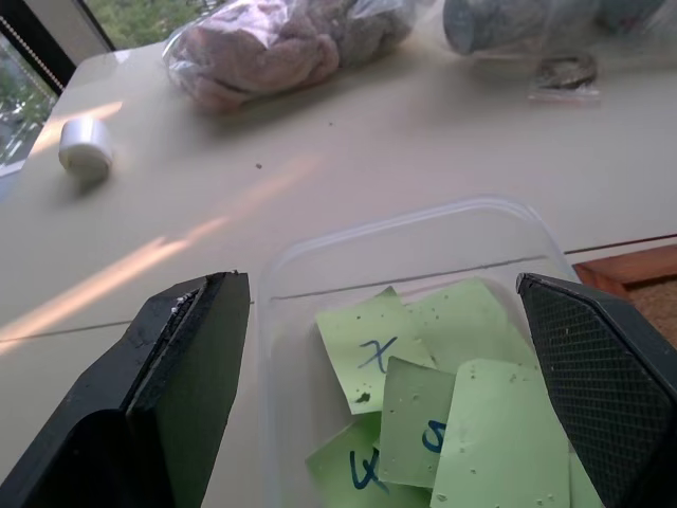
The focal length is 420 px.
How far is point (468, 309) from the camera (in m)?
0.225
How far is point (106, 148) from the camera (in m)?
0.382
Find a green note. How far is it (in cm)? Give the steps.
Location: (363, 333)
Opposite edges: (334, 367), (415, 334)
Size in pixels = sqrt((415 - 334)^2 + (367 - 334)^2) = 87 px
Real size: about 4.5 cm
Distance = focal length * real size / size in pixels = 420 * 4.5 / 87 = 21.7 cm
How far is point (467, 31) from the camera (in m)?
0.310
